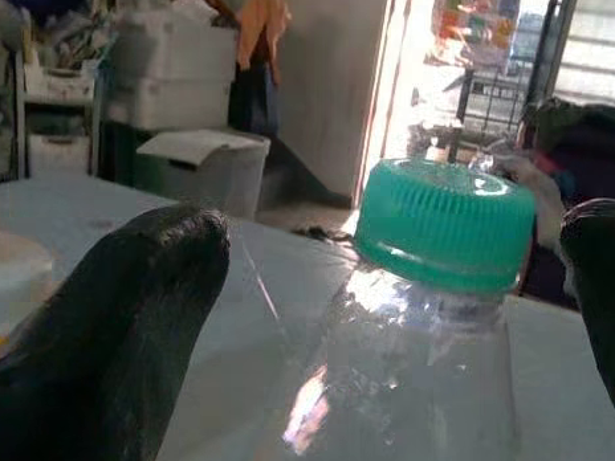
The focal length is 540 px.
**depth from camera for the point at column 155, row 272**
Approx. 0.07 m

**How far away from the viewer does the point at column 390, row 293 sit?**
Approx. 0.10 m

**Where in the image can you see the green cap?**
column 444, row 223

